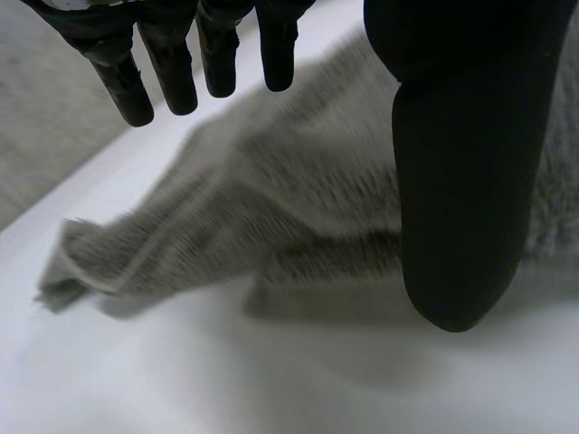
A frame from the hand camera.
Input: I'd like the distance from the camera to the point at x=160, y=390.
Output: Looks like 220 mm.
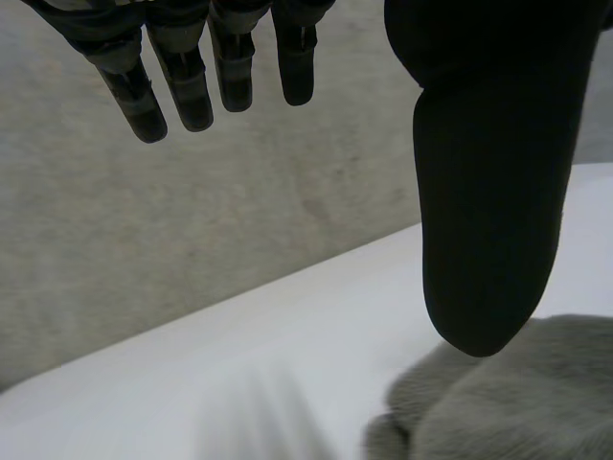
Input: I'd like the distance from the camera to the point at x=322, y=436.
Output: Looks like 300 mm.
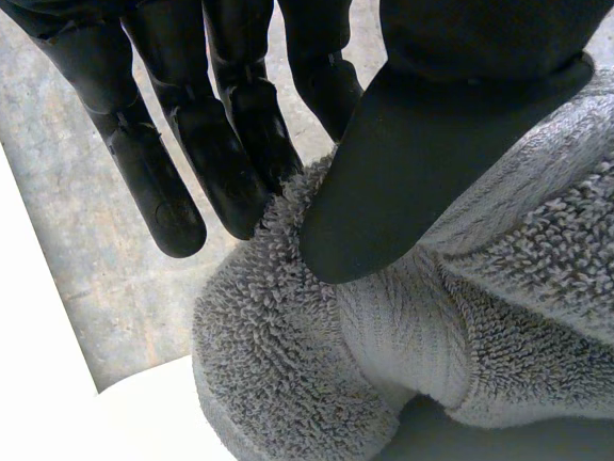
Input: I'd like the distance from the camera to the point at x=122, y=400.
Output: Looks like 513 mm.
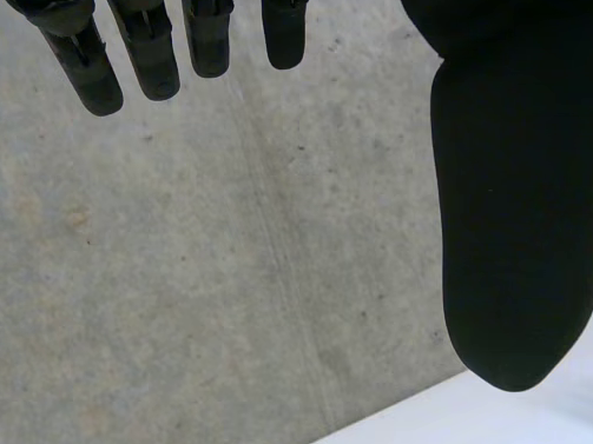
Input: I'd like the distance from the camera to the point at x=262, y=173.
Output: Looks like 677 mm.
